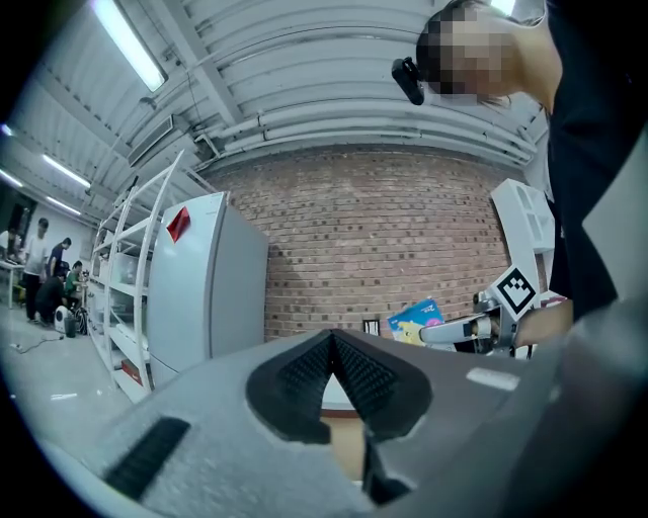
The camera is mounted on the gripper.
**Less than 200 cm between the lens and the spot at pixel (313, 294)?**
Yes

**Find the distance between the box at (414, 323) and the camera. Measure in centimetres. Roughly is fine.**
23

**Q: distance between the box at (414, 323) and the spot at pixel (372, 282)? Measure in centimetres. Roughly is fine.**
81

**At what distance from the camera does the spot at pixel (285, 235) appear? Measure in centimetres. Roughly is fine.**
118

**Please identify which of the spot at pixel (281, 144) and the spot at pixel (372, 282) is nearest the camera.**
spot at pixel (372, 282)

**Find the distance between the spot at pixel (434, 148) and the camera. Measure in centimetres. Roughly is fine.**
126

